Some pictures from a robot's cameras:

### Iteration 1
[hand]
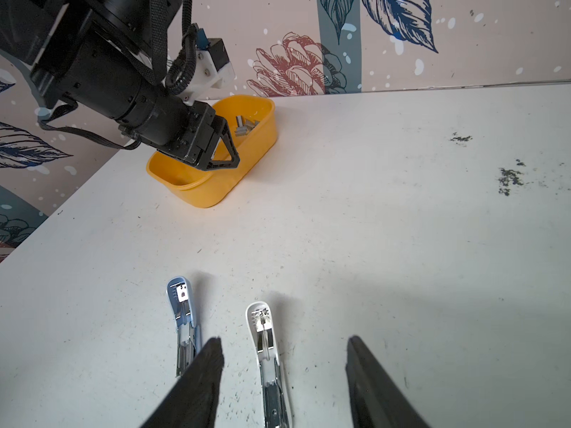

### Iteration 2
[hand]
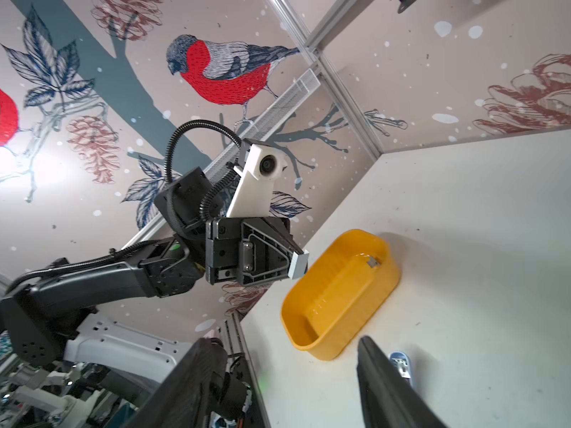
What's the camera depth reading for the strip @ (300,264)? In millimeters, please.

197 millimetres

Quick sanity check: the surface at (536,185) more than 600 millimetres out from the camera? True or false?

False

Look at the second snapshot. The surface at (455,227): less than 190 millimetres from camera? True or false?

False

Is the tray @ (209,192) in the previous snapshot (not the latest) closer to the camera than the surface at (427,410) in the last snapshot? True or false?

False

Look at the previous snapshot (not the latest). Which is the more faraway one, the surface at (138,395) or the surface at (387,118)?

The surface at (387,118)

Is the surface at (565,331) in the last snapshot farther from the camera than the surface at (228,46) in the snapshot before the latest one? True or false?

False

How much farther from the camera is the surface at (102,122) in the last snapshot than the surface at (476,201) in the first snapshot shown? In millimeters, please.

318 millimetres

